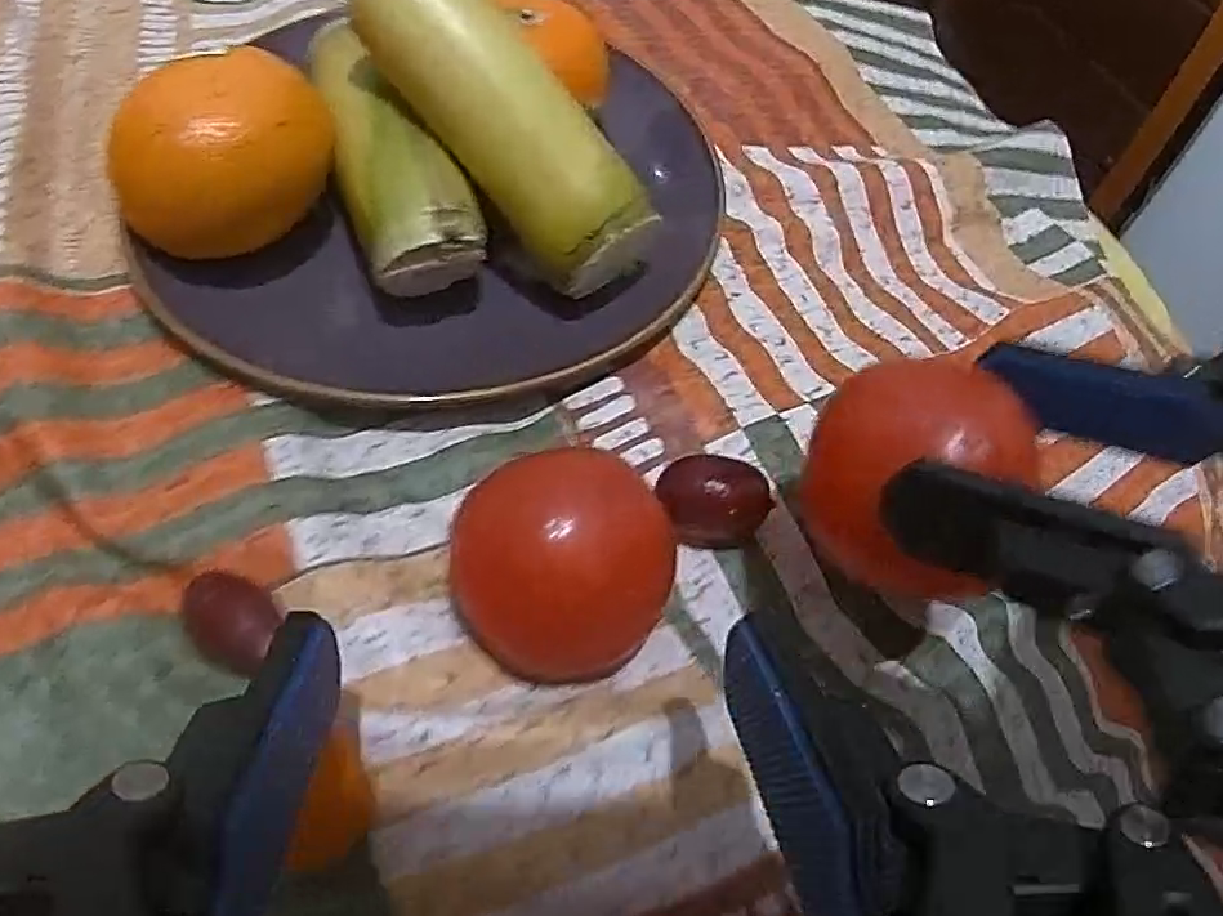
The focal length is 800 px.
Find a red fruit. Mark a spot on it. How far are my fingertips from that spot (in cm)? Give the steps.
Where the fingertips would meet: pixel (532, 632), depth ≈ 13.1 cm
Red fruit: pixel (565, 545), depth ≈ 14.2 cm
Ahead = object depth - fingertip depth = 14.2 - 13.1 = 1.1 cm
Right of the fingertips ≈ 0.6 cm
Down from the fingertips ≈ -1.3 cm
Straight-line distance = √(ahead² + right² + down²) = √(1.1² + 0.6² + (-1.3)²) = 1.8 cm
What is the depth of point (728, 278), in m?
0.232
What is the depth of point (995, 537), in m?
0.104
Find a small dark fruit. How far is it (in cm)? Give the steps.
Pixel: (714, 497)
Edge pixels: (714, 455), (714, 548)
Size in pixels = 548 - 455 = 93 px
True size ≈ 2.2 cm
Depth = focal length · true size / size in pixels = 800 · 2.2 / 93 = 18.9 cm
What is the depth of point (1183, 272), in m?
0.921
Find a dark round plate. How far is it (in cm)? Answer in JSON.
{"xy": [291, 317], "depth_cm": 20.8}
